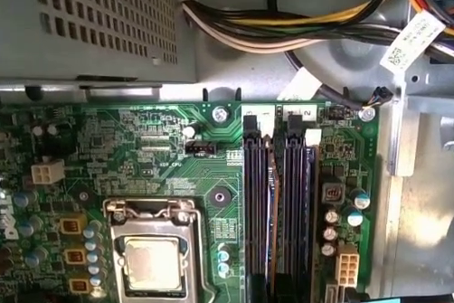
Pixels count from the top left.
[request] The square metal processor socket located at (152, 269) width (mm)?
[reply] 31mm.
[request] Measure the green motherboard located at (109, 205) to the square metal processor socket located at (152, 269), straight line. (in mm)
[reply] 42mm.
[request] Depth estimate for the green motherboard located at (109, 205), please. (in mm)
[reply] 192mm.
